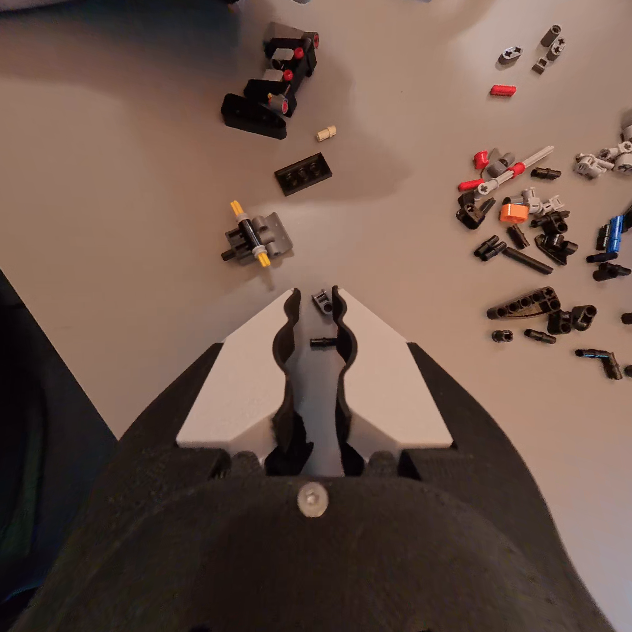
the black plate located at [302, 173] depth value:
6.5 inches
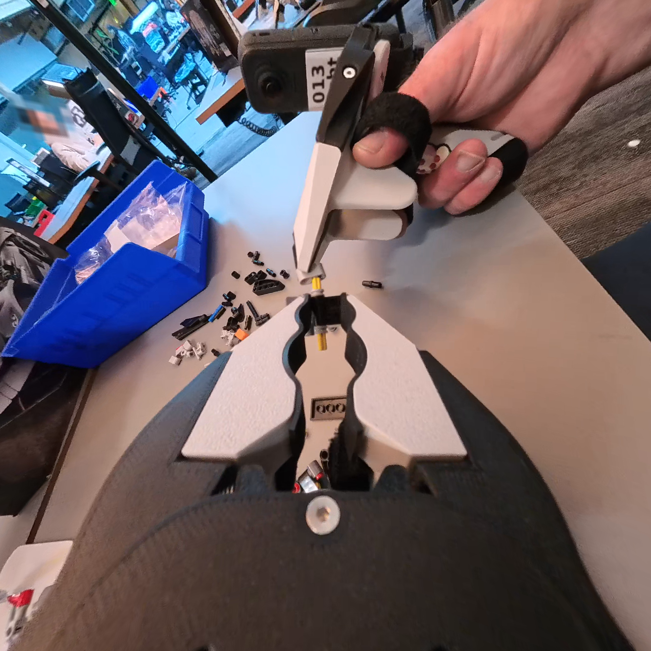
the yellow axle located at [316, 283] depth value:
5.8 inches
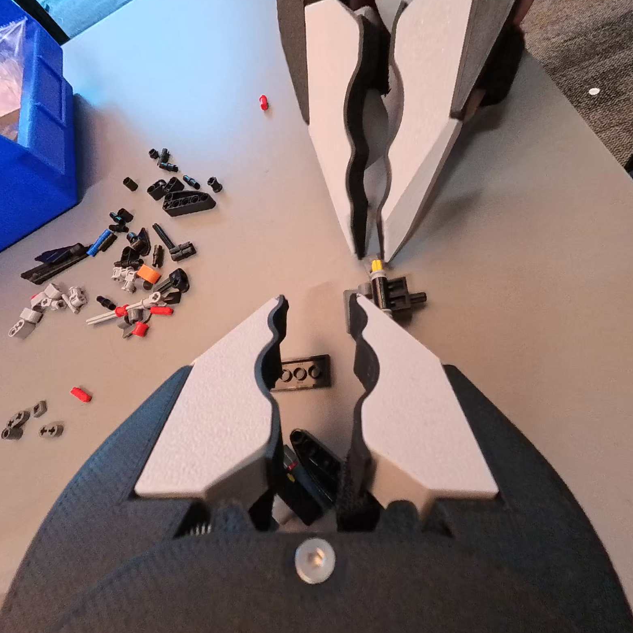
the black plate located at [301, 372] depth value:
6.5 inches
